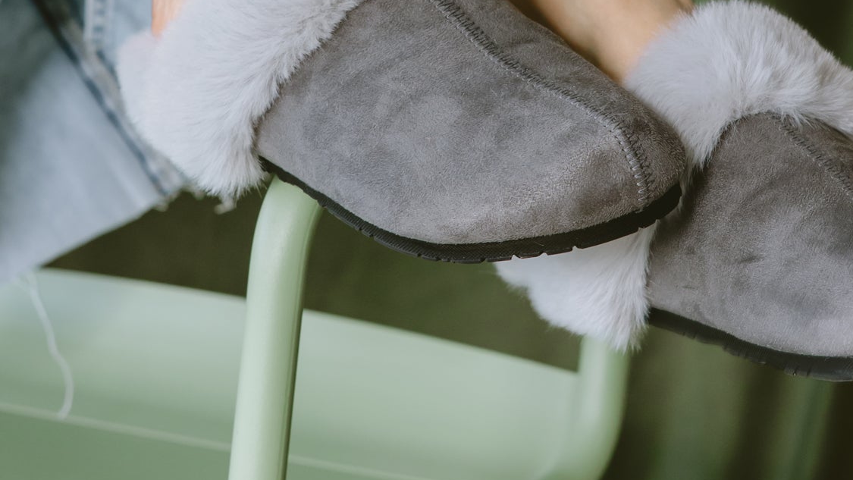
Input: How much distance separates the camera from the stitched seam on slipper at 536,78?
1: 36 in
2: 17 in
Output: 1
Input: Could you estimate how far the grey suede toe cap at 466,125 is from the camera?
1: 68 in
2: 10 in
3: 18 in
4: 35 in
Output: 4
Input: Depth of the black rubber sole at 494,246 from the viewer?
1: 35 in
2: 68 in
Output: 1
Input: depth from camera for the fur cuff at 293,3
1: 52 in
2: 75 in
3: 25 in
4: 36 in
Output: 4
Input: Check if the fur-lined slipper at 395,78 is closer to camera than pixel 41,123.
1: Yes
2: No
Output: 1
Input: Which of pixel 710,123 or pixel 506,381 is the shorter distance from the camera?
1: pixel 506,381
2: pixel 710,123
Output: 2
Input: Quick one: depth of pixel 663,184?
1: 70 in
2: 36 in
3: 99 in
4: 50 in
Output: 2
